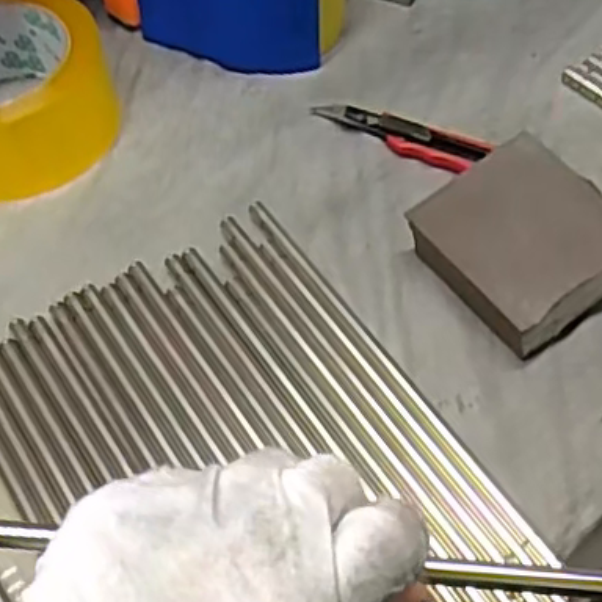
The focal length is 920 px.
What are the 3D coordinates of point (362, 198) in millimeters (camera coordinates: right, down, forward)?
(30, -48, 446)

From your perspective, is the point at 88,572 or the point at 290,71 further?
the point at 290,71

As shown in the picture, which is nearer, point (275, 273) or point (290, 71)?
point (275, 273)

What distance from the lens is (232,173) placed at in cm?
46.3

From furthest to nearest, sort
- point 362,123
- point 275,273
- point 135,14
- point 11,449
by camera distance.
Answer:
point 135,14 > point 362,123 > point 275,273 > point 11,449

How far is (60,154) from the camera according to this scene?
0.461m

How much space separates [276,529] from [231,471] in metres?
0.025

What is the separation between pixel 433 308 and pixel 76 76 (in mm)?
208

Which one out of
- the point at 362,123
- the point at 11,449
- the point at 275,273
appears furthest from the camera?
the point at 362,123

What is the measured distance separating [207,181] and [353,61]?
113 mm

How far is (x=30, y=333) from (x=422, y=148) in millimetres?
206

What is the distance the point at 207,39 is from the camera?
510 millimetres

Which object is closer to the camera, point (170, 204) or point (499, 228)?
point (499, 228)

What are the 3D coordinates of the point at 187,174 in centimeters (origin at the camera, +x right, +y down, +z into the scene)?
(-5.6, -6.1, 46.4)

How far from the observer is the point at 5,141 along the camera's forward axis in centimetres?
45.6

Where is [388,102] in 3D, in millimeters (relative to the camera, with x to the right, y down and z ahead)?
(46, -102, 490)

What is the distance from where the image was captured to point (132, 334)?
0.408 m

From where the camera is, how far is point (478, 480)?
0.350 m

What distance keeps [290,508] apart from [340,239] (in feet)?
0.745

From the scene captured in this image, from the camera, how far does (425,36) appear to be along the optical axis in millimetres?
516

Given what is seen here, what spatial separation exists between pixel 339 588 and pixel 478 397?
181 mm

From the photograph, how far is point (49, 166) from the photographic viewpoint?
18.16 inches

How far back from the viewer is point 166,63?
0.518 metres
